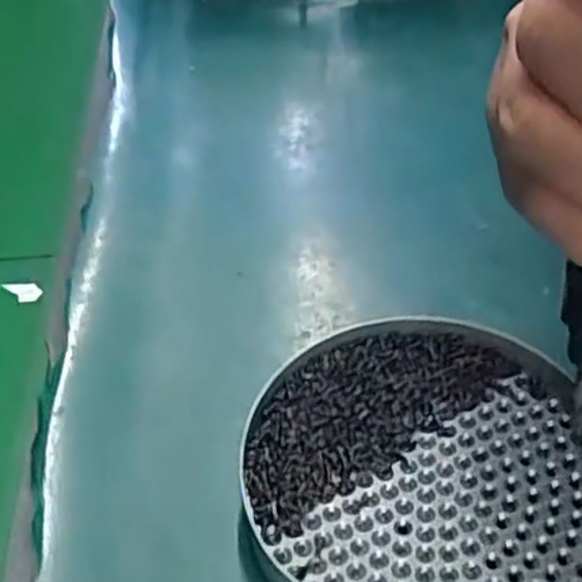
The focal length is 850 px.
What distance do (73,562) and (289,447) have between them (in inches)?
2.90

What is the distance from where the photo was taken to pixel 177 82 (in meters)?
0.445

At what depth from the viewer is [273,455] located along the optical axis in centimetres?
26.6

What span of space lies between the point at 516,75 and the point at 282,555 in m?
0.147

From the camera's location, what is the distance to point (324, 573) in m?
0.243

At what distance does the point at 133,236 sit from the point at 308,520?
5.98 inches

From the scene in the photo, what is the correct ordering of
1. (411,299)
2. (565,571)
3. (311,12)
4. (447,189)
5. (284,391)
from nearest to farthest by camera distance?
(565,571), (284,391), (411,299), (447,189), (311,12)

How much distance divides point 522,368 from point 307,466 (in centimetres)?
8.4

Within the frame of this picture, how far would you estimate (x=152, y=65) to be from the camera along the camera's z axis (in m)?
0.455

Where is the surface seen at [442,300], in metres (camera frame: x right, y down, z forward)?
(0.060, 0.004, 0.335)

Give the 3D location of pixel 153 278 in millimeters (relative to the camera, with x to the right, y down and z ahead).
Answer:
(-55, -5, 338)

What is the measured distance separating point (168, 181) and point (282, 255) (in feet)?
0.222

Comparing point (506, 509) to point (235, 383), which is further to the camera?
point (235, 383)

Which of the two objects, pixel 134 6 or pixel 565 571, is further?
pixel 134 6

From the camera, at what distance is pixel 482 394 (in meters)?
0.285

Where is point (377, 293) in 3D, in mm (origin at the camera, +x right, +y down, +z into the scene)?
(34, 1, 337)

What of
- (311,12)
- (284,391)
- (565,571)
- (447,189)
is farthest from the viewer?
(311,12)

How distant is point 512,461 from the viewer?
0.269 meters

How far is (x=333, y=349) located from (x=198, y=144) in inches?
6.05

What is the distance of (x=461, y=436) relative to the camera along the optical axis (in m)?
0.276

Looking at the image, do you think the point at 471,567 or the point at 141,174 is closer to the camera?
the point at 471,567

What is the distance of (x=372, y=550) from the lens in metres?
0.248

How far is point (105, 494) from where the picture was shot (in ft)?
0.882
